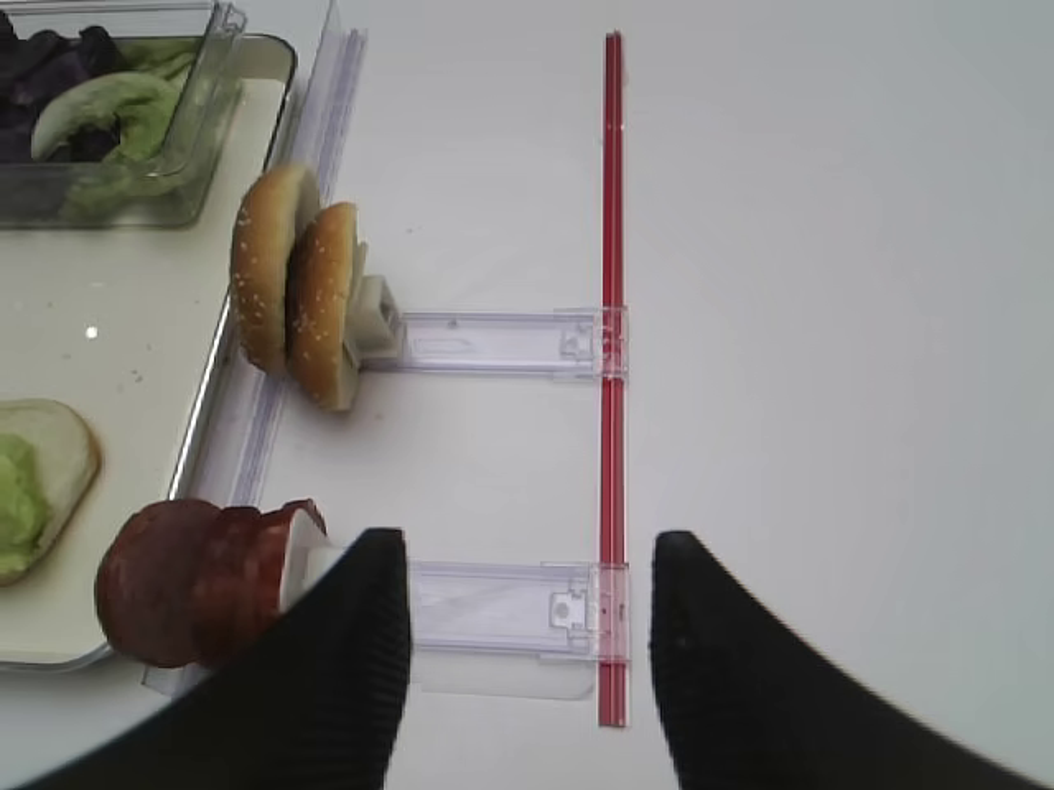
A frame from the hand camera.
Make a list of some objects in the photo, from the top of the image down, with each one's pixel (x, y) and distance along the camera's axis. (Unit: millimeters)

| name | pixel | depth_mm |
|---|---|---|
| clear plastic container | [170, 186] | 419 |
| sesame burger bun | [275, 209] | 321 |
| sesame burger bun | [325, 274] | 321 |
| white tray | [124, 328] | 410 |
| clear plastic rail | [568, 343] | 394 |
| bread slice | [66, 455] | 358 |
| green lettuce | [23, 506] | 336 |
| clear plastic rail | [575, 613] | 328 |
| red strip | [613, 693] | 311 |

